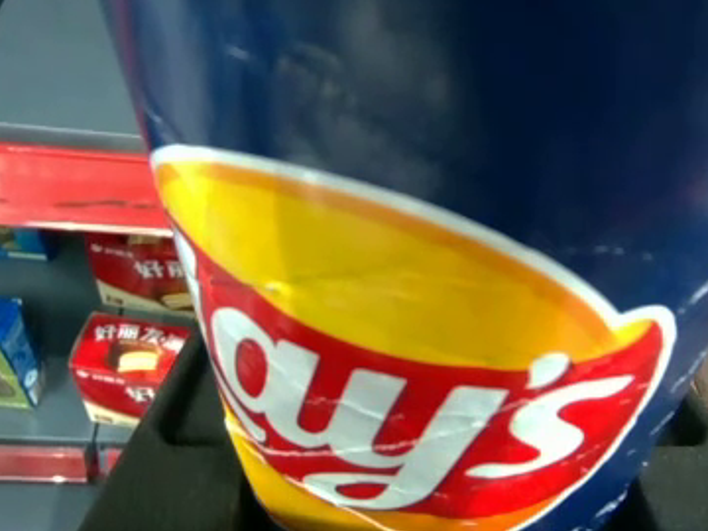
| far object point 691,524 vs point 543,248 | point 691,524 |
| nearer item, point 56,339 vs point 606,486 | point 606,486 |
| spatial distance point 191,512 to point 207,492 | 0.3 cm |
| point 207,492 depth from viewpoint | 7.7 cm |
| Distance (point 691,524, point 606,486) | 1.1 cm |
